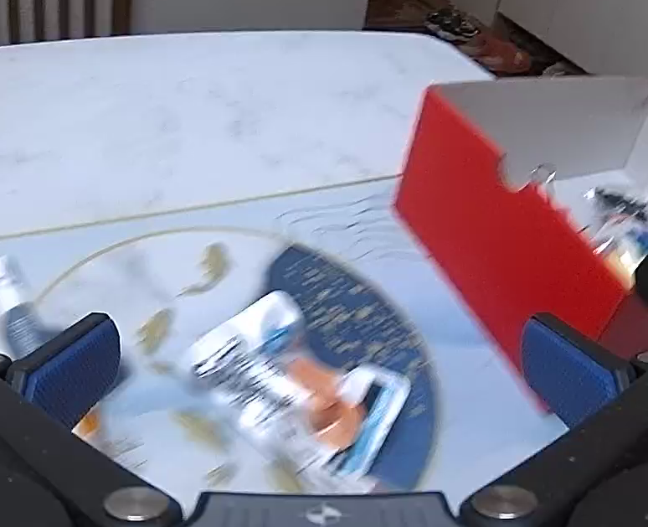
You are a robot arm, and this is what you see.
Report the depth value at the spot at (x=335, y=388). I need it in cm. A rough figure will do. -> 34 cm
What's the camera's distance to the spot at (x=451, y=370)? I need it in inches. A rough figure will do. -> 15 in
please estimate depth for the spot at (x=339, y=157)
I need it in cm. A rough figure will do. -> 53 cm
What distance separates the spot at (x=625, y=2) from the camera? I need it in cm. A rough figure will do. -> 200 cm
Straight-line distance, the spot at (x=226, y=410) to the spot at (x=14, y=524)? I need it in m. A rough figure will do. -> 0.28 m
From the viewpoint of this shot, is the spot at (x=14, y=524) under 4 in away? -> yes
